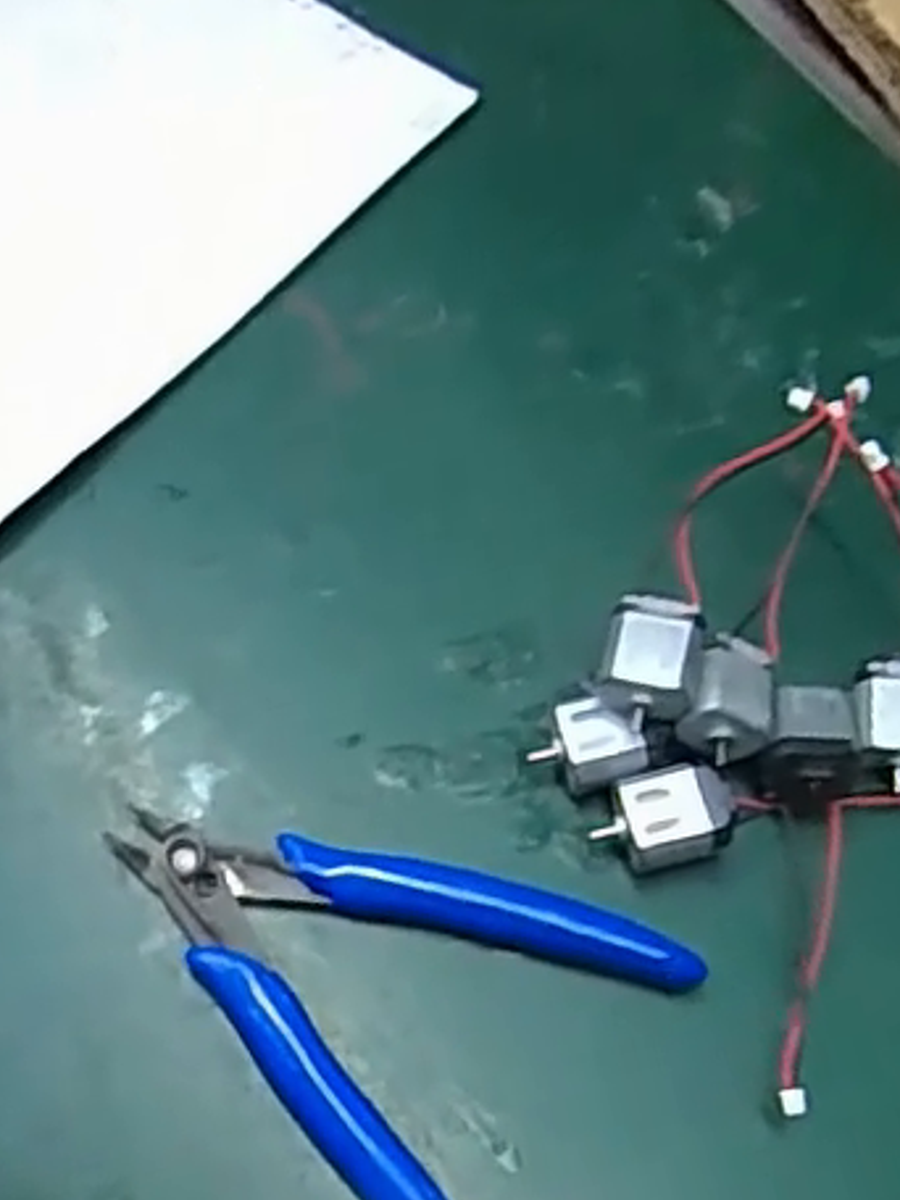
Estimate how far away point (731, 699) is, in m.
0.301
